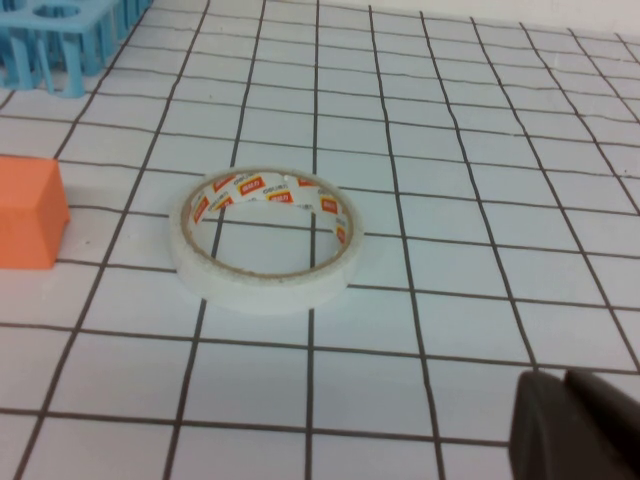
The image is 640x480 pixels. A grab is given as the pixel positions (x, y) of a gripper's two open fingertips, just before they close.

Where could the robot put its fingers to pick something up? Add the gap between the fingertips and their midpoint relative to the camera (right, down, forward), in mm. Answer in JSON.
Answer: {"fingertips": [[317, 245], [381, 251]], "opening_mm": 33, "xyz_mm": [19, 1, 309]}

